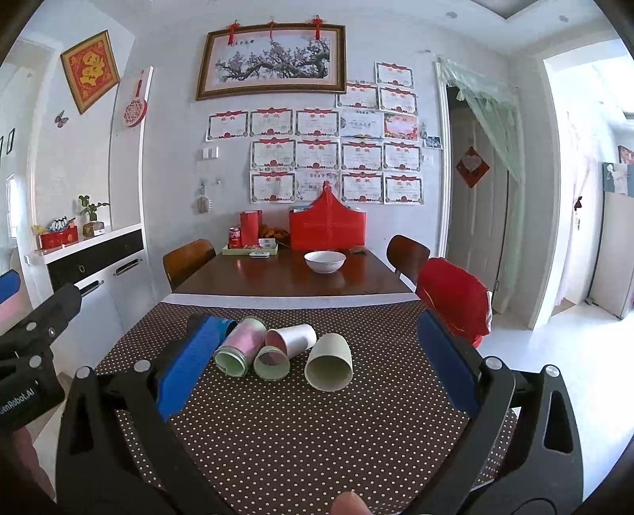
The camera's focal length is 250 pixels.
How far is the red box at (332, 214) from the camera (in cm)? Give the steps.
Actual span ≈ 42.3 cm
Edge pixels: (289, 216), (365, 214)
Apparent span = √((365 − 289)² + (216 − 214)²) = 76 px
Distance = focal length × actual span ÷ apparent span = 250 × 42.3 ÷ 76 = 139.1 cm
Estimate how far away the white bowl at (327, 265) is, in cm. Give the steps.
Actual span ≈ 15.1 cm
Edge pixels: (306, 262), (343, 262)
Apparent span = 343 − 306 = 37 px
Distance = focal length × actual span ÷ apparent span = 250 × 15.1 ÷ 37 = 102.0 cm
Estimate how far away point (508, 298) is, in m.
1.831
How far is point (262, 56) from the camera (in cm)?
125.9
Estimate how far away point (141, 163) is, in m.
1.366
